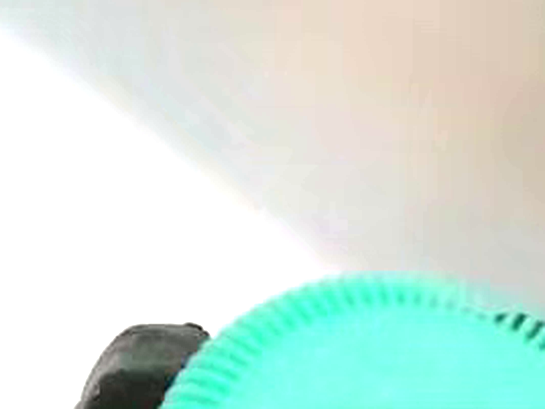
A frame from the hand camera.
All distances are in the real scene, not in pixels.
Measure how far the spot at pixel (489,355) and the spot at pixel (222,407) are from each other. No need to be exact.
~2 centimetres
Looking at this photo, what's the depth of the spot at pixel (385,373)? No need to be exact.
~6 centimetres
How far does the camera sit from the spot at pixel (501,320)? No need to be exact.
~7 centimetres
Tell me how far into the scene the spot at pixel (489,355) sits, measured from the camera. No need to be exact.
~6 centimetres
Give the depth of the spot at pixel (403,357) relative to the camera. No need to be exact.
~6 centimetres
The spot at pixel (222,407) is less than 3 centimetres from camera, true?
nope
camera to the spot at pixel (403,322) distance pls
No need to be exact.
~6 centimetres
